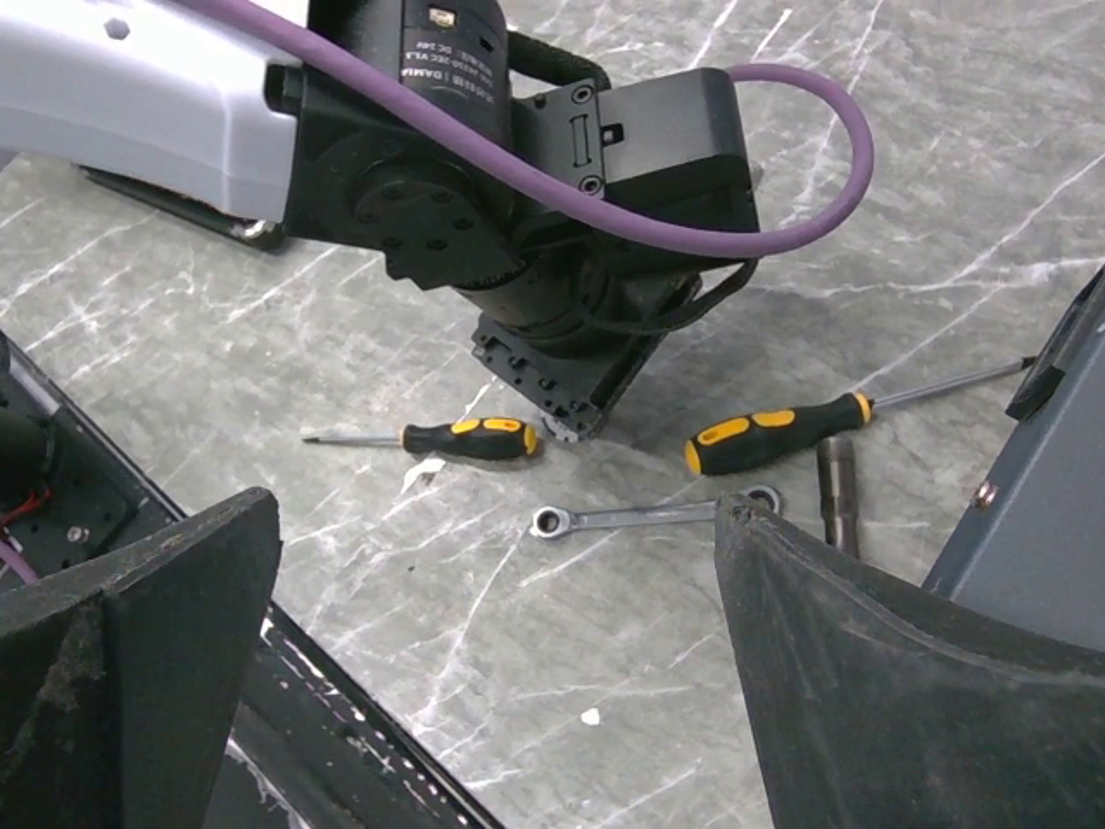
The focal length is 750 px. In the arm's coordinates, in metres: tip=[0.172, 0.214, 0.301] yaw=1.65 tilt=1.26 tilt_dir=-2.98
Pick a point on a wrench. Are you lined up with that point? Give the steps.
Wrench: pixel (555, 522)
Where the gripper would land if lowered vertically: (636, 637)
Offset right in the image ≈ -0.045 m
Offset up in the image ≈ 0.066 m
Image right, in the arm's axes = (cos(yaw), sin(yaw)) = (cos(1.65), sin(1.65)) = (-0.079, 0.997)
Image up, in the arm's axes = (-sin(yaw), cos(yaw)) = (-0.997, -0.079)
Move = offset right × image right + offset up × image up = -0.045 × (-0.079, 0.997) + 0.066 × (-0.997, -0.079) = (-0.062, -0.050) m
Target = tip + move = (0.172, 0.214) + (-0.062, -0.050) = (0.110, 0.164) m
Length of the move = √((-0.062)² + (-0.050)²) = 0.080 m
Lined up (within 0.02 m)? 0.080 ≥ 0.02, so no
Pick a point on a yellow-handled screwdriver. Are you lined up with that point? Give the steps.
Yellow-handled screwdriver: pixel (484, 439)
Where the gripper would land if lowered vertically: (636, 637)
Offset right in the image ≈ -0.082 m
Offset up in the image ≈ 0.112 m
Image right, in the arm's axes = (cos(yaw), sin(yaw)) = (cos(1.65), sin(1.65)) = (-0.079, 0.997)
Image up, in the arm's axes = (-sin(yaw), cos(yaw)) = (-0.997, -0.079)
Move = offset right × image right + offset up × image up = -0.082 × (-0.079, 0.997) + 0.112 × (-0.997, -0.079) = (-0.105, -0.091) m
Target = tip + move = (0.172, 0.214) + (-0.105, -0.091) = (0.067, 0.123) m
Length of the move = √((-0.105)² + (-0.091)²) = 0.139 m
Lined up (within 0.02 m)? 0.139 ≥ 0.02, so no
